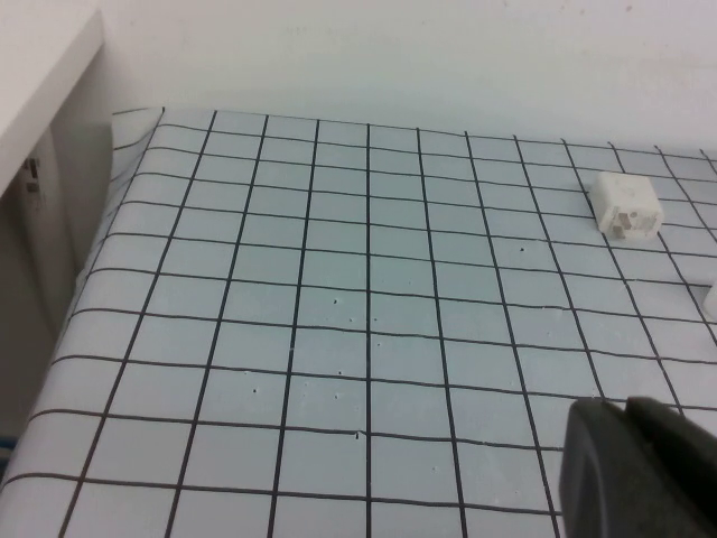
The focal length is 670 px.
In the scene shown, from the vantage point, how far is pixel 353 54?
61.8 centimetres

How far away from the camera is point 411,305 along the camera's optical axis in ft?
1.482

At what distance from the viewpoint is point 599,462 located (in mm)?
90

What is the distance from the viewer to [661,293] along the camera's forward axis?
1.617ft

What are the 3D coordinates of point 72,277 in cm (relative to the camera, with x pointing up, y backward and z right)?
(0.1, -72.3, -29.9)

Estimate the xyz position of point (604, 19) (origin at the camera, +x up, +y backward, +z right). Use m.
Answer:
(0.227, -0.599, 0.220)

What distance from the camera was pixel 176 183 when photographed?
0.536 m

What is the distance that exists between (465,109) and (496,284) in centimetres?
23.9

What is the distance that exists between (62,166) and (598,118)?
1.755ft

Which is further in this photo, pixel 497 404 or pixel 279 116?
pixel 279 116

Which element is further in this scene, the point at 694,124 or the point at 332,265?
the point at 694,124

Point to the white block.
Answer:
(625, 203)

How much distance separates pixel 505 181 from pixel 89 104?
15.66 inches

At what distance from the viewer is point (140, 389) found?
0.374 m

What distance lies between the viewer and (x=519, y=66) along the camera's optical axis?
2.053 feet

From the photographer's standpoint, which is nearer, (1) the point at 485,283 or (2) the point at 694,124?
(1) the point at 485,283

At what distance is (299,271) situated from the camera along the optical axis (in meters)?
0.467

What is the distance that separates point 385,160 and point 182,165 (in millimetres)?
173
